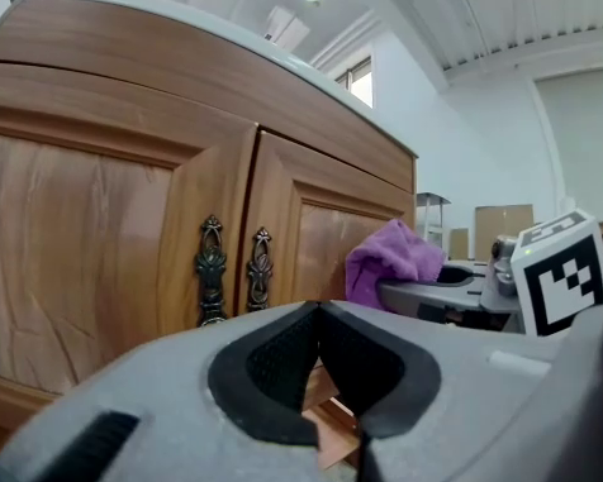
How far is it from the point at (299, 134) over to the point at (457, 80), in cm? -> Around 314.9cm, point to point.
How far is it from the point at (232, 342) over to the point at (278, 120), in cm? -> Around 16.0cm, point to point.
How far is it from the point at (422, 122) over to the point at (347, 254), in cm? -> Around 291.8cm, point to point.
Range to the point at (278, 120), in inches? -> 5.7in, roughly.
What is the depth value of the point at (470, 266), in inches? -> Close to 6.2in.
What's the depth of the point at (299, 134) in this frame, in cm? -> 15.8cm, roughly.
